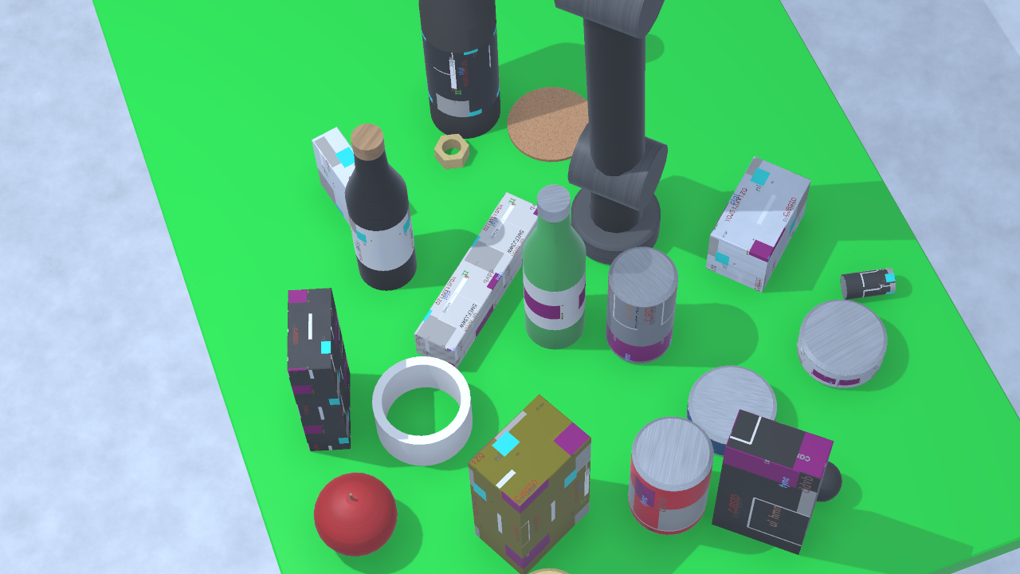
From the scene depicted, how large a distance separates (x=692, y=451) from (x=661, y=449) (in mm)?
28

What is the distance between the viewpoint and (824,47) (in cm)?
298.0

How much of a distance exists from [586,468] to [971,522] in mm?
378

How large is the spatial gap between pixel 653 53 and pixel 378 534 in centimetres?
64.7

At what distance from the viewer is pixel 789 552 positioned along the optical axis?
5.655 ft

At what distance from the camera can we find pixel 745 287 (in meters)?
1.868

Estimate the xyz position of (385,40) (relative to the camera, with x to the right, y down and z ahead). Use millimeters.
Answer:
(-138, -273, 2037)

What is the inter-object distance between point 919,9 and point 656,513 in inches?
61.87

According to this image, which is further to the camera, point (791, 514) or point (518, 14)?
point (518, 14)

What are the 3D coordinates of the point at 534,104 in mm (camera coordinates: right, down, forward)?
(26, -197, 1984)

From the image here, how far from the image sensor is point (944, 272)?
276.4 cm

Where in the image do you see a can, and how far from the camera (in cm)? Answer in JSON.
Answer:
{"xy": [726, 399], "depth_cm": 176.6}

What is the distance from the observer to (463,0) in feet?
5.870

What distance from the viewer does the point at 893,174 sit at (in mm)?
2854

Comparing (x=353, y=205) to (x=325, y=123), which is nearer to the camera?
(x=353, y=205)

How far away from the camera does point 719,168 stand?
1941 millimetres

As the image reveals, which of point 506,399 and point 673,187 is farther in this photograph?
point 673,187

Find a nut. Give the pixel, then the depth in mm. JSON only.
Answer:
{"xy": [452, 159], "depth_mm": 1935}

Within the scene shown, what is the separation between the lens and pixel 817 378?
5.916ft
